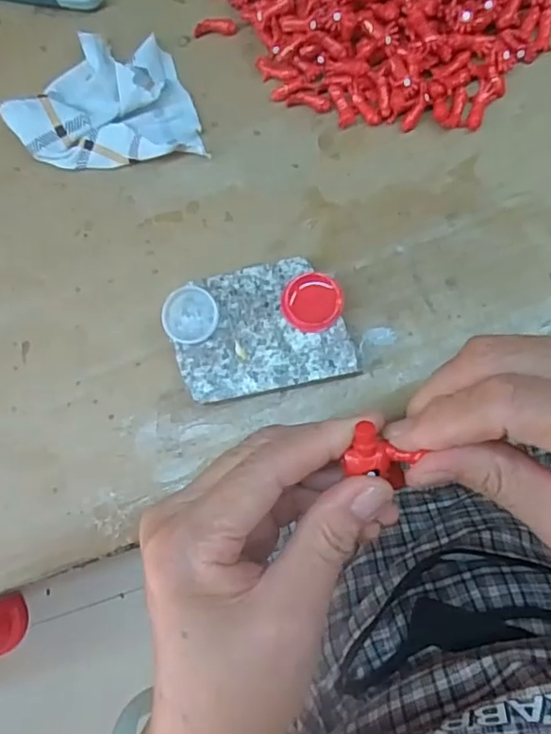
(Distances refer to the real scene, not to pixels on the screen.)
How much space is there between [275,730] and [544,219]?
25.2cm

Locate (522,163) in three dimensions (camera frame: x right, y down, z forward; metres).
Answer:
(0.123, -0.101, 0.293)

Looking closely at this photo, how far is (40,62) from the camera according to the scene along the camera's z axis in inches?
13.02

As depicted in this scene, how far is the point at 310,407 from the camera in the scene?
287mm

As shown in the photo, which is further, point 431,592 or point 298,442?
point 431,592

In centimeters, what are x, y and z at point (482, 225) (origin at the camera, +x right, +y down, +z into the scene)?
(10.2, -7.0, 29.0)

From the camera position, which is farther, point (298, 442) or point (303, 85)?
point (303, 85)

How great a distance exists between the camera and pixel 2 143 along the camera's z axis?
0.33 meters

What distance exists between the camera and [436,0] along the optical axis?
0.28 m

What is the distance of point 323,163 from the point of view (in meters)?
0.30

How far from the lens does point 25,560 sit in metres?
0.30

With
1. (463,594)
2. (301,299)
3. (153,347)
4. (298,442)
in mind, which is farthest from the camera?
(463,594)

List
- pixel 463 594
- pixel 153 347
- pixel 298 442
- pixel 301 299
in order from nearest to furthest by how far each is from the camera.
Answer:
pixel 298 442
pixel 301 299
pixel 153 347
pixel 463 594

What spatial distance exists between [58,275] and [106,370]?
59 millimetres

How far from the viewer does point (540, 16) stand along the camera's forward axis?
0.962ft

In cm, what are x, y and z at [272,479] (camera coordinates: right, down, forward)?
(-0.1, 3.6, 19.0)

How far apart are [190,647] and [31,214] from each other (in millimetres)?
244

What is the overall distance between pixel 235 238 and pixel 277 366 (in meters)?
0.08

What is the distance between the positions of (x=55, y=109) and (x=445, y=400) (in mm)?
256

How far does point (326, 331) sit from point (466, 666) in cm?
16.3

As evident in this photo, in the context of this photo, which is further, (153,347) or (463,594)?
(463,594)

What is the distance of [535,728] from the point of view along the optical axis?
0.632 ft

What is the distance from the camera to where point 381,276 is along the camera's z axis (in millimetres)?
293
